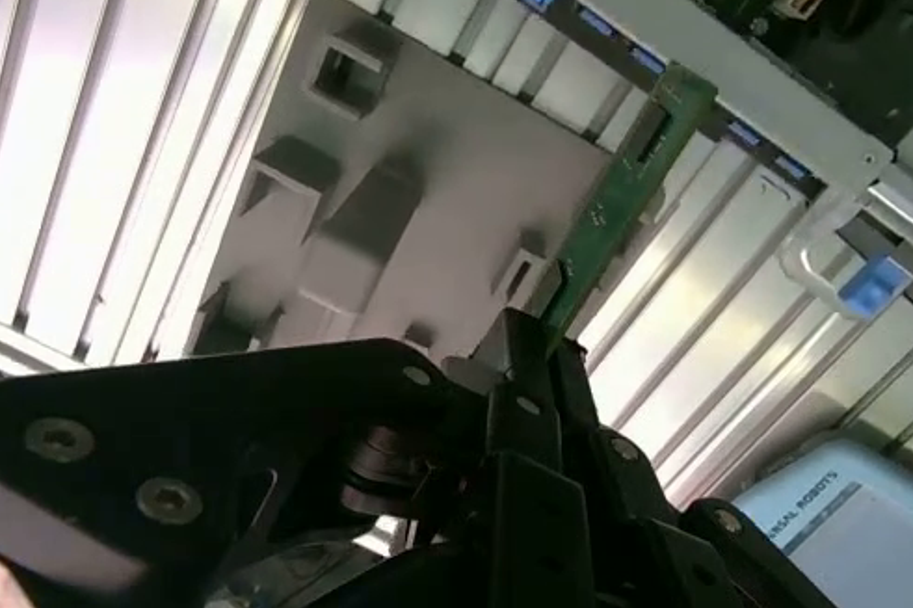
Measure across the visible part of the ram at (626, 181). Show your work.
Actual span ≈ 6.0 cm
Edges: (539, 315), (696, 76)
Apparent span = √((696 − 539)² + (315 − 76)²) = 286 px
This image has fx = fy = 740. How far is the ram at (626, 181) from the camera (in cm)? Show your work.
Depth = focal length × actual span ÷ apparent span = 740 × 6.0 ÷ 286 = 15.5 cm
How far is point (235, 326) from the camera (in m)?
0.447
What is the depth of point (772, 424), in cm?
47.2
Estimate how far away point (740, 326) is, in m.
0.439
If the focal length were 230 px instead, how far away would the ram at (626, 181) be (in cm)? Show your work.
Depth = focal length × actual span ÷ apparent span = 230 × 6.0 ÷ 286 = 4.8 cm
